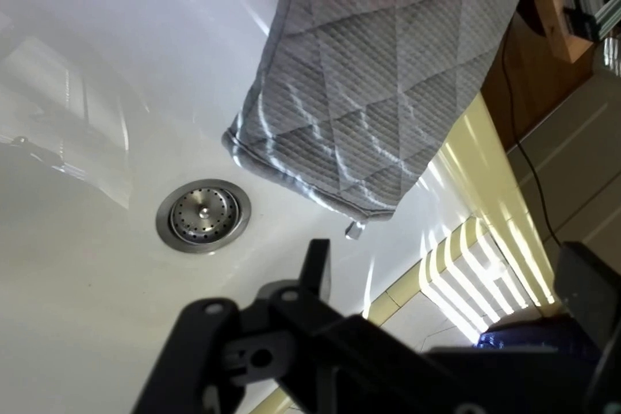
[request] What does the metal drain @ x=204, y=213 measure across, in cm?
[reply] 10.8 cm
